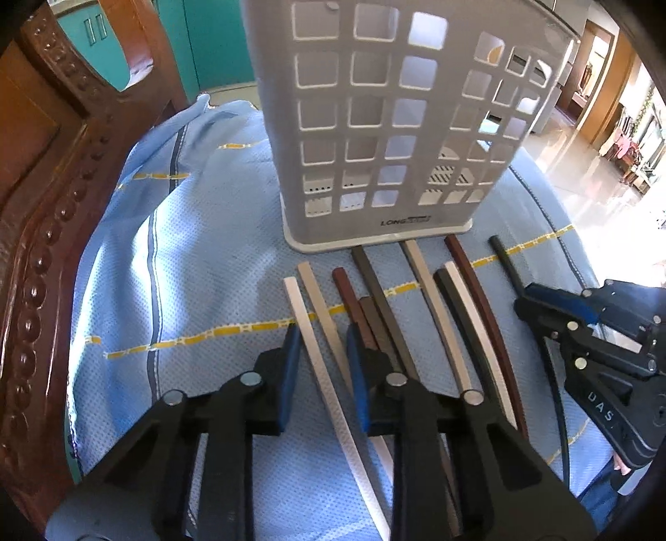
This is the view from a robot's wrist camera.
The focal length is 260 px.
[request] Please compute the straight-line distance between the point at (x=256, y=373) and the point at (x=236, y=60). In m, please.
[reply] 1.542
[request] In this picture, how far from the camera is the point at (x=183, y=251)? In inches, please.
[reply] 5.9
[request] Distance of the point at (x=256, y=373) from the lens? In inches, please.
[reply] 3.2
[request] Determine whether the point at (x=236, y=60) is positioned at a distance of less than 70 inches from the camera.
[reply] Yes
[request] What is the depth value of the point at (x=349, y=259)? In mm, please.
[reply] 156
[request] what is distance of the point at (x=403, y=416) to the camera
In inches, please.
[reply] 2.4
